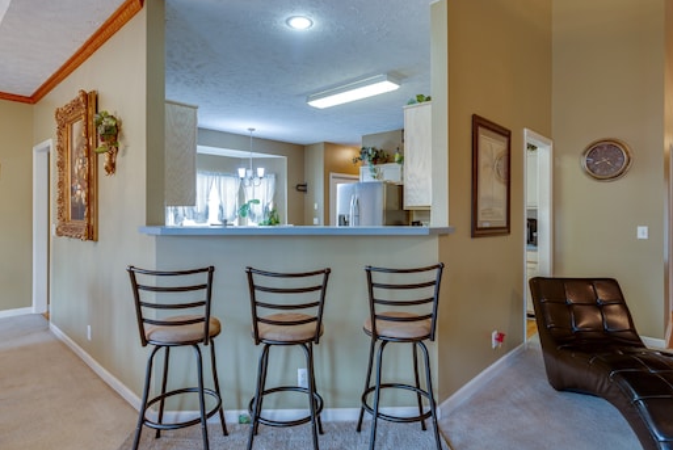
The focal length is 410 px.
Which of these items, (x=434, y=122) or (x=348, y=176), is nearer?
(x=434, y=122)

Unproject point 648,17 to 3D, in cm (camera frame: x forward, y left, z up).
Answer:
(372, -283, 188)

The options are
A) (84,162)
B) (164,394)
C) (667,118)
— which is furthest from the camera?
(667,118)

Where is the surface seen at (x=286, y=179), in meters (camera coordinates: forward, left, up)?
(7.69, 0.94, 0.87)

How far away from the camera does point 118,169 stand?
9.20 ft

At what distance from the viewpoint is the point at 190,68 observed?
3.82m

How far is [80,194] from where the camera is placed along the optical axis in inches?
131

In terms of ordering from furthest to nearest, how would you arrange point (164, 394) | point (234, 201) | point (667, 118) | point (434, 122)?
point (234, 201) → point (667, 118) → point (434, 122) → point (164, 394)

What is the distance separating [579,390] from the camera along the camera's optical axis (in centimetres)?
270

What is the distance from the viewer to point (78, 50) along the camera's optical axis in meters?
3.35

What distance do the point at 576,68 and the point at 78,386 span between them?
522 cm

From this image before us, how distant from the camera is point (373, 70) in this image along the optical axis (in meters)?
3.94

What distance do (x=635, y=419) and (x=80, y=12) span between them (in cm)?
407

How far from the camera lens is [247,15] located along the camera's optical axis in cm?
281

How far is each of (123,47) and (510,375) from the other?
3.69 metres

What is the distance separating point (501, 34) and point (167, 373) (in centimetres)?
343

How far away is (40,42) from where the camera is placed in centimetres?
322

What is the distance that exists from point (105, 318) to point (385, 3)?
9.74 feet

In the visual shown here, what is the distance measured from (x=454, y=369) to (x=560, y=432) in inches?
26.0

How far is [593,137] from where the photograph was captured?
4.04 meters

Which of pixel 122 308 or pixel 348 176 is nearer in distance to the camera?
pixel 122 308

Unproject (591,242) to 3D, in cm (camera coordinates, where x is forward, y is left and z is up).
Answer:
(408, -254, -17)
